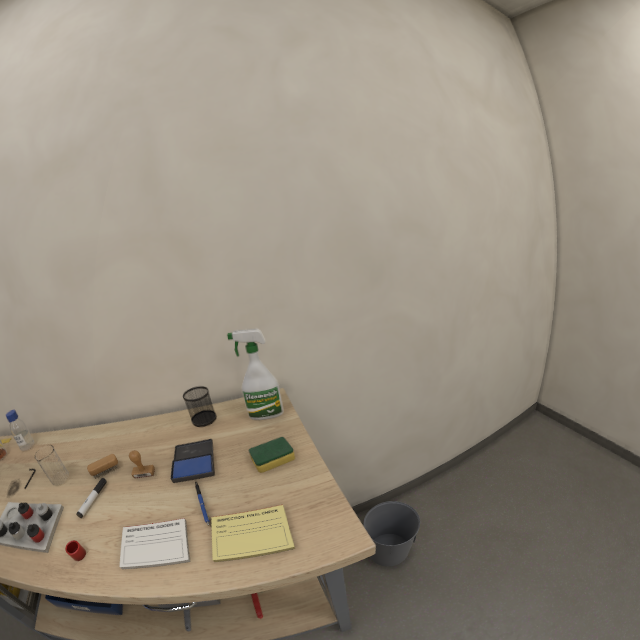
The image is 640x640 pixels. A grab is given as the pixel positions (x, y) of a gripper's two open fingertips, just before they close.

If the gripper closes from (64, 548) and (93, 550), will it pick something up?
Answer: Yes

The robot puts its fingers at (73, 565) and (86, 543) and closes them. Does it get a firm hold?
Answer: Yes

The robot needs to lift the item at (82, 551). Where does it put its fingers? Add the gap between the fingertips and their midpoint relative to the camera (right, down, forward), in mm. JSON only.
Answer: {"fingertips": [[69, 561], [85, 544]], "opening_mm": 60, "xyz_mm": [-487, 468, 292]}

